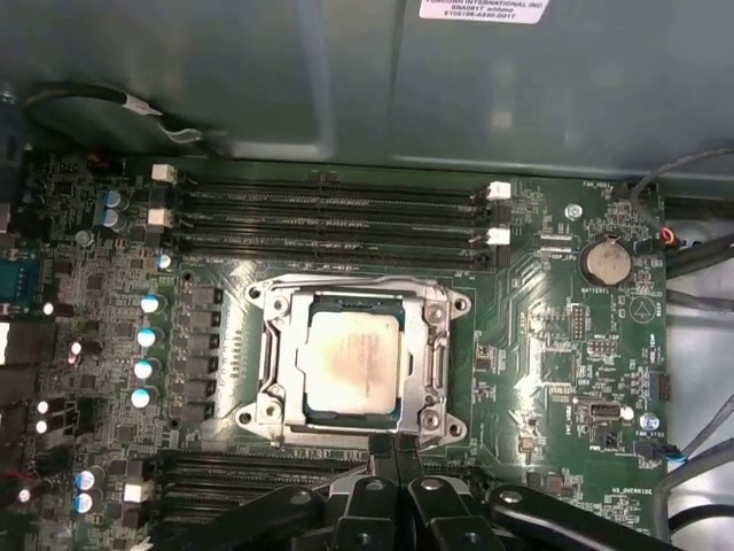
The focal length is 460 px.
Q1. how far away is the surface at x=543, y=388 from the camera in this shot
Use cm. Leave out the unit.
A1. 20.5

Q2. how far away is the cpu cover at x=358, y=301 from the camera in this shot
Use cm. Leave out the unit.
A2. 20.6

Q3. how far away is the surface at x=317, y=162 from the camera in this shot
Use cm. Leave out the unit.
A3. 21.6

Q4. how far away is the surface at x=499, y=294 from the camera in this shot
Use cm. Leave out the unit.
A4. 20.9

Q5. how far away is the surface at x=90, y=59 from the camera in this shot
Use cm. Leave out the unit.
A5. 14.5

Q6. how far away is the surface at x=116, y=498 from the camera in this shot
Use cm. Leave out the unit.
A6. 19.9

